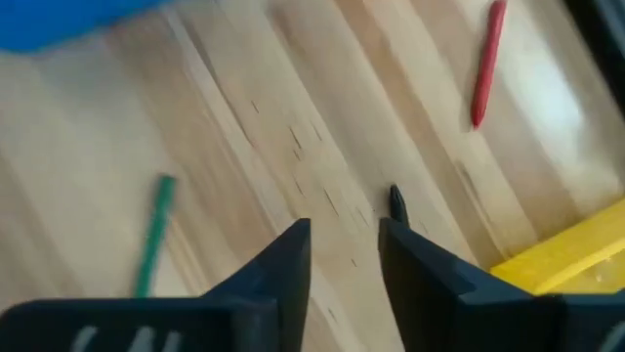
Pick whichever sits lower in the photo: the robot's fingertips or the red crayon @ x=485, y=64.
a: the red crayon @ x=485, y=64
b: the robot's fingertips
b

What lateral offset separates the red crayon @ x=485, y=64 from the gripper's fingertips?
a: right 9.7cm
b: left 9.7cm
a

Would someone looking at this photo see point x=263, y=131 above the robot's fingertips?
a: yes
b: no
a

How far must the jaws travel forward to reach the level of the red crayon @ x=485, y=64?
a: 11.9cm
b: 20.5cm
a

